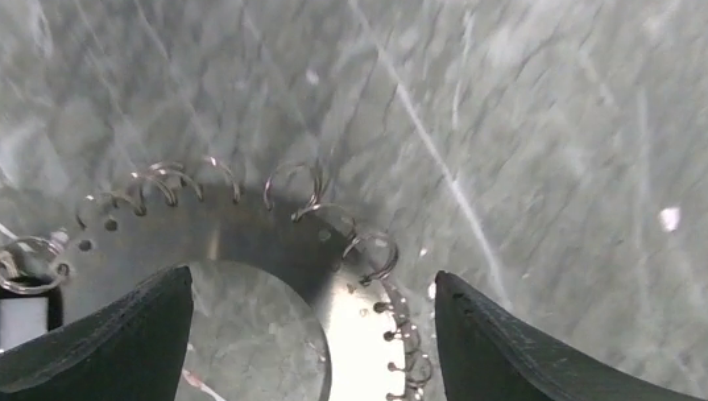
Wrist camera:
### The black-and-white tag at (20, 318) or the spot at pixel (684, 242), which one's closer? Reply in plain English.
The black-and-white tag at (20, 318), it seems.

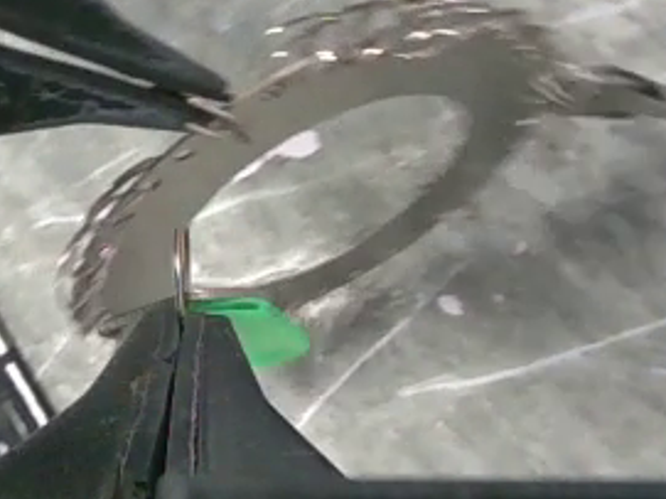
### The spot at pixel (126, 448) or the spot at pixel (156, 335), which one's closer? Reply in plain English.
The spot at pixel (126, 448), it seems.

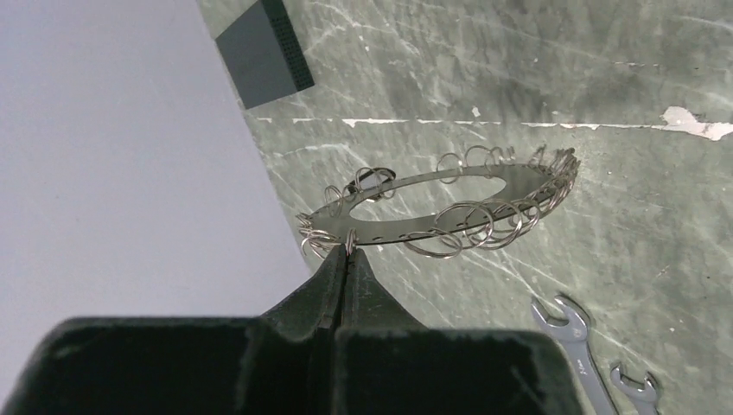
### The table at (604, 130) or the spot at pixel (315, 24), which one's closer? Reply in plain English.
The table at (604, 130), it seems.

